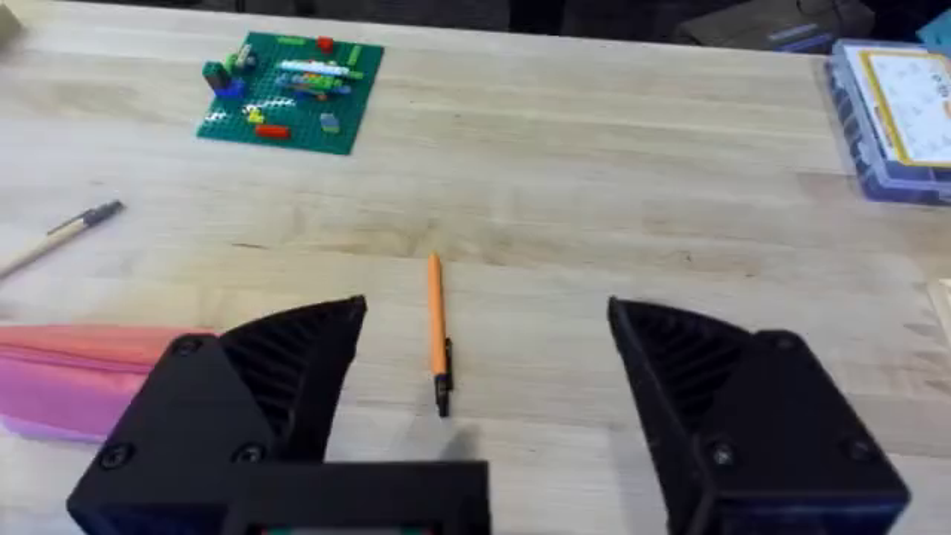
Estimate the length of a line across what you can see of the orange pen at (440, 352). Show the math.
Real size ≈ 14.1 cm
Edges: (436, 256), (443, 416)
Size in the image = √((443 − 436)² + (416 − 256)²) = 160 px
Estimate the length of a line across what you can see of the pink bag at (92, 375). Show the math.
Real size ≈ 8.6 cm
Edges: (92, 326), (92, 440)
Size in the image = 440 − 326 = 114 px
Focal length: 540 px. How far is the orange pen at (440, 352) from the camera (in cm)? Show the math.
Distance from the camera = focal length × real size ÷ size in the image = 540 × 14.1 ÷ 160 = 47.6 cm
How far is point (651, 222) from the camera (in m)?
0.520
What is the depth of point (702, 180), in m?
0.545
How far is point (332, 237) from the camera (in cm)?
50.5
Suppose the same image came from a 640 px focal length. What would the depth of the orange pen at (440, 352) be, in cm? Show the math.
Distance from the camera = focal length × real size ÷ size in the image = 640 × 14.1 ÷ 160 = 56.4 cm
